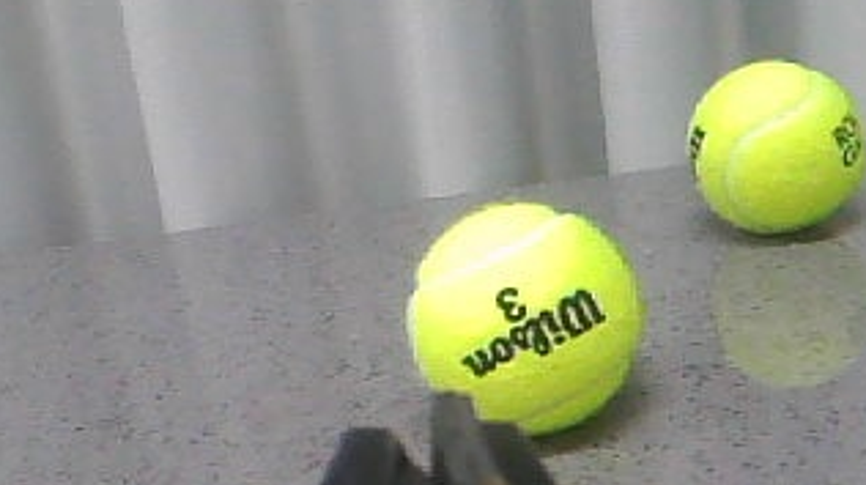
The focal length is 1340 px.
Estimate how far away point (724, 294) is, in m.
0.48
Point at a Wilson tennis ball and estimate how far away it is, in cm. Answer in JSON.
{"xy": [522, 321], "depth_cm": 36.4}
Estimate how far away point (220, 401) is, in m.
0.46
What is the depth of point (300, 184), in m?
0.70
